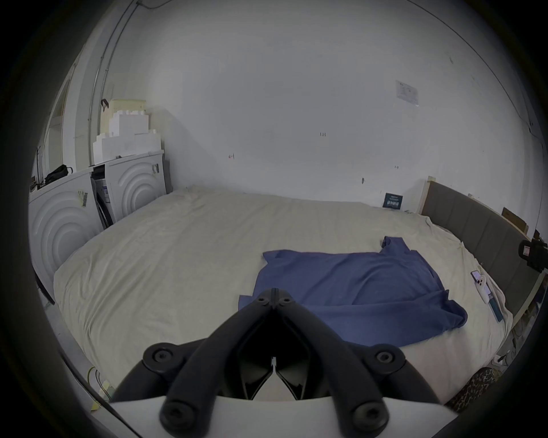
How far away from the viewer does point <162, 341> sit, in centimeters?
21.7 cm.
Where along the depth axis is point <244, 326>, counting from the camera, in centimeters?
6.5 cm.
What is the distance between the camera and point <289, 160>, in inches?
42.6 in.
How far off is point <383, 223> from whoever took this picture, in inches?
30.9 in.
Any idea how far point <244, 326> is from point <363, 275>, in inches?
18.6 in.
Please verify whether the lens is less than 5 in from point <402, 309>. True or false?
False.
